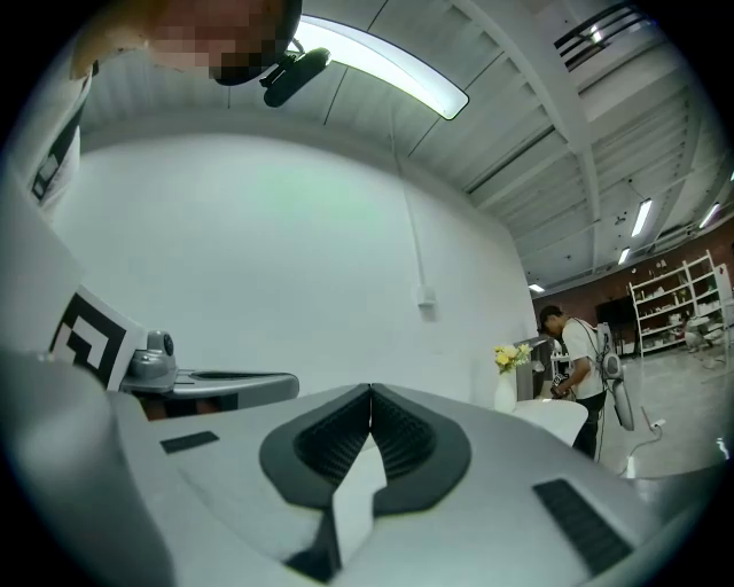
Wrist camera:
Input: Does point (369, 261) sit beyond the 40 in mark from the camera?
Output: No
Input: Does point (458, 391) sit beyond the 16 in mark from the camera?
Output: Yes
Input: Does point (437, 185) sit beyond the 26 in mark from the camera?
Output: Yes
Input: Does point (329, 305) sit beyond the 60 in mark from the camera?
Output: No
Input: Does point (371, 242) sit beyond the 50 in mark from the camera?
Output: No
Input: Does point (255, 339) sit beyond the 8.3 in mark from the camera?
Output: Yes
